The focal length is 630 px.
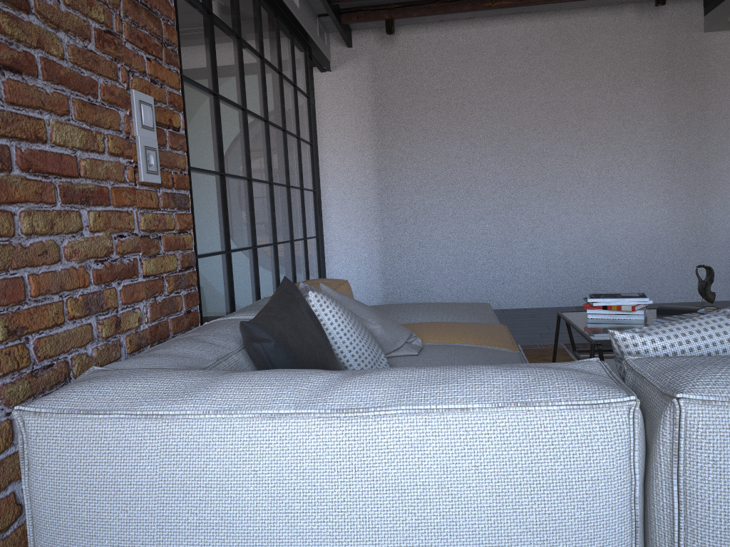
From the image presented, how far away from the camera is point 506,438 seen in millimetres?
961

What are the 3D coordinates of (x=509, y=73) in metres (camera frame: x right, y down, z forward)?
(1.34, -1.90, 5.87)

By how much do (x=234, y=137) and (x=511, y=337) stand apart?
1708mm

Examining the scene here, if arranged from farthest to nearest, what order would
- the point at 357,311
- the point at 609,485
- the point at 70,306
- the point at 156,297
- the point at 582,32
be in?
the point at 582,32, the point at 357,311, the point at 156,297, the point at 70,306, the point at 609,485

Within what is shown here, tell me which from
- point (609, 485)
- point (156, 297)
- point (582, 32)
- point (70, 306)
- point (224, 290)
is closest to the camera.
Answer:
point (609, 485)

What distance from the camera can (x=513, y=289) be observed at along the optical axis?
19.9 feet

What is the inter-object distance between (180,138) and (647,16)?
5127 mm

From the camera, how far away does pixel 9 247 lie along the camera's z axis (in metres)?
1.25

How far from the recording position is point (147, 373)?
1156 mm

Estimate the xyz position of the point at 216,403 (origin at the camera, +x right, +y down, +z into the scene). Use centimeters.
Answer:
(-25, 21, 105)

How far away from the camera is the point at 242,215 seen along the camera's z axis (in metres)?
3.33

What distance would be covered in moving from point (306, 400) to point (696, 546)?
0.63m

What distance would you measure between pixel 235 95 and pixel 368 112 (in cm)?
293

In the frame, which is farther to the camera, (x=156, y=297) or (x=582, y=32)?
(x=582, y=32)

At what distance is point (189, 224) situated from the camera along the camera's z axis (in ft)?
6.97

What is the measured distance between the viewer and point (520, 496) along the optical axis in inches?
37.3

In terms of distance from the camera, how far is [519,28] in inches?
229

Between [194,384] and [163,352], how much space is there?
0.40 meters

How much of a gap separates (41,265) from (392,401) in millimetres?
837

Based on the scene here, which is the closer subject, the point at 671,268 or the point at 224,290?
the point at 224,290

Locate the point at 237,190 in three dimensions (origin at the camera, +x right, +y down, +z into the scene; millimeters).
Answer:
(-657, -450, 3263)

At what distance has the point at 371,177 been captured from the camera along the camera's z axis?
612 cm

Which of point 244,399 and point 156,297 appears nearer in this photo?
point 244,399
